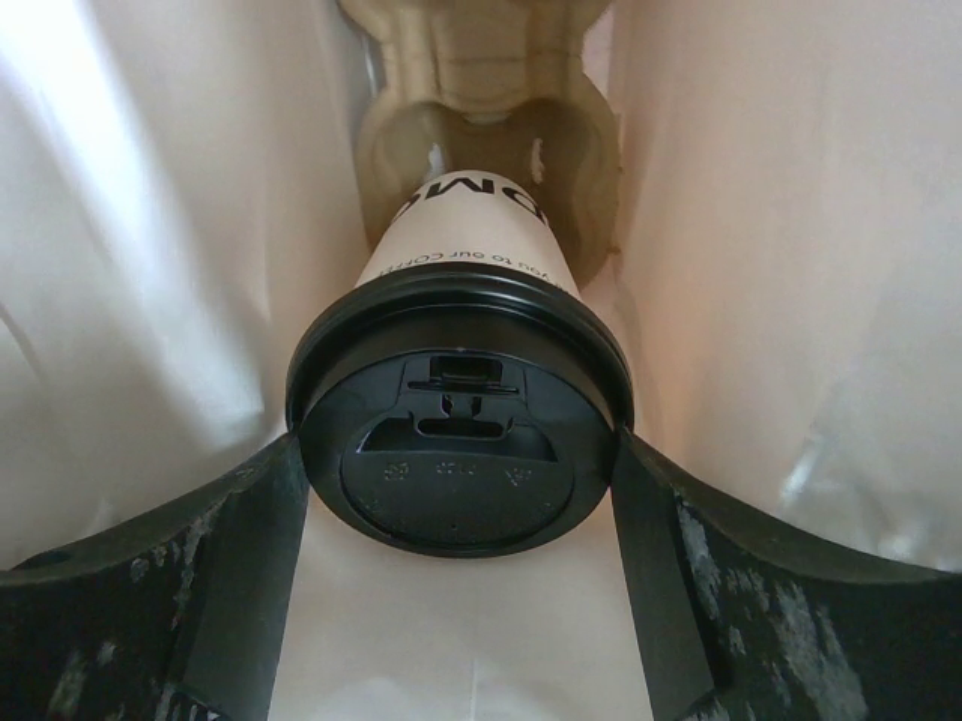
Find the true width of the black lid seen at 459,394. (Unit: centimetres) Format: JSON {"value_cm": 8.1}
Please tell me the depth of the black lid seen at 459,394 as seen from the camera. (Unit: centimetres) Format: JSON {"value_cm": 12.2}
